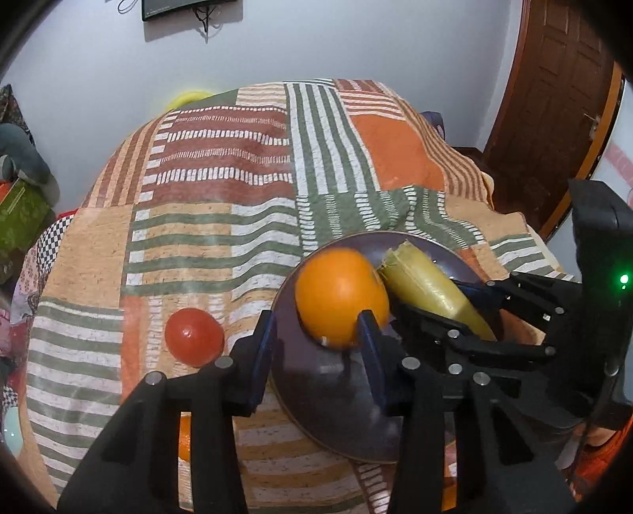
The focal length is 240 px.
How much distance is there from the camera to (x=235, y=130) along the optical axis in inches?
11.23

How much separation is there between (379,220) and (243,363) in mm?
220

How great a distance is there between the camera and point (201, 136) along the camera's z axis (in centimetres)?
26.4

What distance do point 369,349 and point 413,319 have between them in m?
0.073

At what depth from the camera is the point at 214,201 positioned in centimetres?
24.2

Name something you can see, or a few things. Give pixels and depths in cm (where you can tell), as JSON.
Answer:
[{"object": "red tomato", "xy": [194, 336], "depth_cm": 15.3}, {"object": "patterned quilt", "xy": [237, 190], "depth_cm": 25.9}, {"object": "wooden door", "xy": [554, 99]}, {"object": "dark purple plate", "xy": [336, 399], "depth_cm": 14.4}, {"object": "orange", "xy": [342, 297], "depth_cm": 13.6}, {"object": "cane", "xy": [431, 295], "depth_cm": 15.0}]

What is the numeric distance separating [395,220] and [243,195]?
0.175 meters

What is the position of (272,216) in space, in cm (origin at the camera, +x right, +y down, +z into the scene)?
(-4.6, -4.0, 24.5)

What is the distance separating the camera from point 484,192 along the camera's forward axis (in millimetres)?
360

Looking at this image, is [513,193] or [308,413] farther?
[513,193]

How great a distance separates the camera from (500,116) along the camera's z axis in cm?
128.8

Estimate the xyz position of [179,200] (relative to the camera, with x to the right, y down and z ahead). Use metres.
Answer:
(-0.150, -0.060, 0.230)

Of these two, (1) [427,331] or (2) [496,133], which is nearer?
(1) [427,331]

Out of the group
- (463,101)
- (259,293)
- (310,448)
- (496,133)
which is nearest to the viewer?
(310,448)

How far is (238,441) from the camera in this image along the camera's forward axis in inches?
4.90

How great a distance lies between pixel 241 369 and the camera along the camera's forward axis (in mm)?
77

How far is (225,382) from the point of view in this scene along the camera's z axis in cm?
7.0

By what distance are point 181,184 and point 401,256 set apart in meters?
0.239
